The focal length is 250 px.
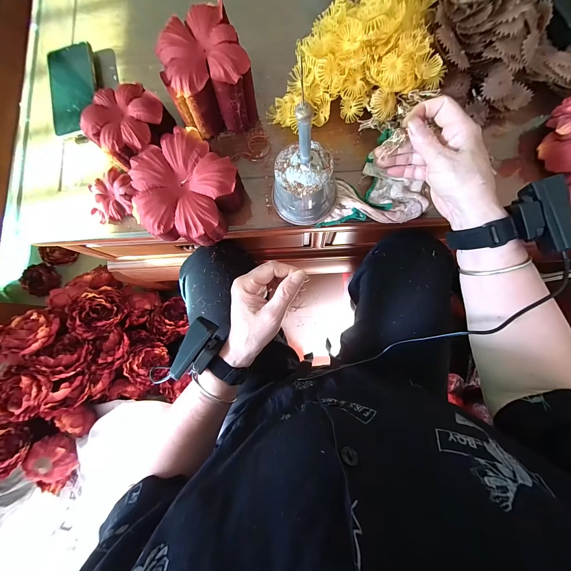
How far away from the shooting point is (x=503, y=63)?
1.047 feet

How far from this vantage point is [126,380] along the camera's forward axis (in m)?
0.679

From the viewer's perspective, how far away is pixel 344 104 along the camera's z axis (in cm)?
34.1

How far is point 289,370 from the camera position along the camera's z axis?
1.466 ft

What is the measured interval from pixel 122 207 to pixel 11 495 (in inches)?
33.03

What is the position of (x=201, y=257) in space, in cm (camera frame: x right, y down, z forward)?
(-13.4, -4.5, 40.5)

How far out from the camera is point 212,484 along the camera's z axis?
0.188 m

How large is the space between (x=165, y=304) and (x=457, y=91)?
790mm

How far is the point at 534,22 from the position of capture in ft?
1.011

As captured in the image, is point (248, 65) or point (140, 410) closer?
point (248, 65)

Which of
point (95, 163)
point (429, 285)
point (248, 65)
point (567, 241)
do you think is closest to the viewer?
point (567, 241)

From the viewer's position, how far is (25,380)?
0.534 metres

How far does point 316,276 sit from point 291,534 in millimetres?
734

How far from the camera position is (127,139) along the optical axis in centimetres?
33.2

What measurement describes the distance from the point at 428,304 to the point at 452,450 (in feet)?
0.763

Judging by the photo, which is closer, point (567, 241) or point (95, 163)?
point (567, 241)

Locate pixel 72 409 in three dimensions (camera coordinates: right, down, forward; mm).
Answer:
(-504, 293, 601)

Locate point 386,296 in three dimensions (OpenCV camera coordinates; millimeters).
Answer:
(160, 17, 401)

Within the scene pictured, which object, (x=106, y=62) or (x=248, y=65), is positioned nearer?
(x=248, y=65)

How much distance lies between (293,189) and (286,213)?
0.051m

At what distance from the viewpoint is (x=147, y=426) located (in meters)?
0.706

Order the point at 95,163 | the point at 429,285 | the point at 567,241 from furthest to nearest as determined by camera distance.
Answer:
1. the point at 95,163
2. the point at 429,285
3. the point at 567,241

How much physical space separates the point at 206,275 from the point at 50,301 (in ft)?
1.619
